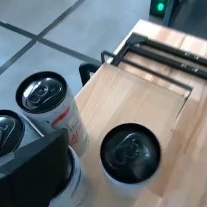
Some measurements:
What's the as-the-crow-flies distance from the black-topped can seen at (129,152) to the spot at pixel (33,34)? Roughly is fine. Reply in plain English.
Approximately 86 inches.

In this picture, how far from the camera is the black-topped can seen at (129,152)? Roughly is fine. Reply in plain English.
Its depth is about 6 inches.

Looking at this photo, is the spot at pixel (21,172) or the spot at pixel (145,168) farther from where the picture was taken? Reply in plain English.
The spot at pixel (145,168) is further.

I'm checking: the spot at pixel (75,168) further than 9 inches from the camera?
no

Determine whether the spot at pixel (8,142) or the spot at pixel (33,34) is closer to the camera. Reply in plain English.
The spot at pixel (8,142).

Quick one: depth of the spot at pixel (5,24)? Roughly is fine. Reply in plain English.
86 inches from the camera.

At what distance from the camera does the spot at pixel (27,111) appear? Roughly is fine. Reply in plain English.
The camera is 7 inches from the spot at pixel (27,111).

